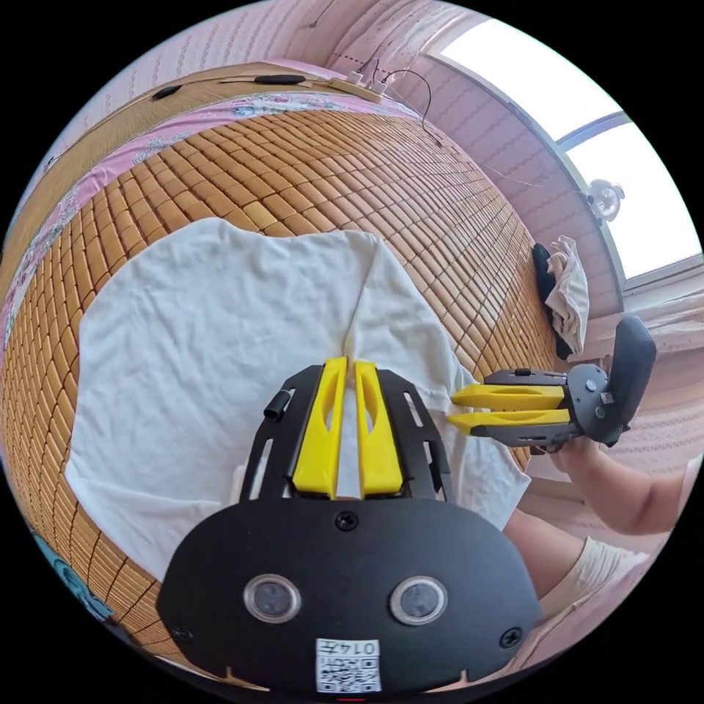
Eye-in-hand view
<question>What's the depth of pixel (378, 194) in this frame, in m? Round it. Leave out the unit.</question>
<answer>0.23</answer>
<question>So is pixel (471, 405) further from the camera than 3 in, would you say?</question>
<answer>yes</answer>
